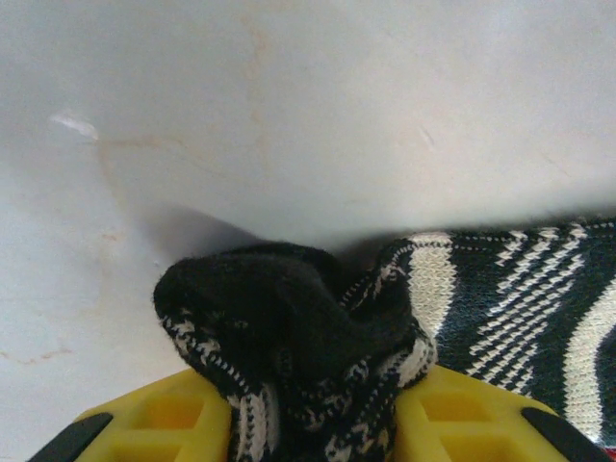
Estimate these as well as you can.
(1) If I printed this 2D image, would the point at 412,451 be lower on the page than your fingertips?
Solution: yes
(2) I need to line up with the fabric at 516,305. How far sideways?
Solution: right by 0.046 meters
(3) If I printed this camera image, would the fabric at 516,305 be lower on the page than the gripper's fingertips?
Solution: no
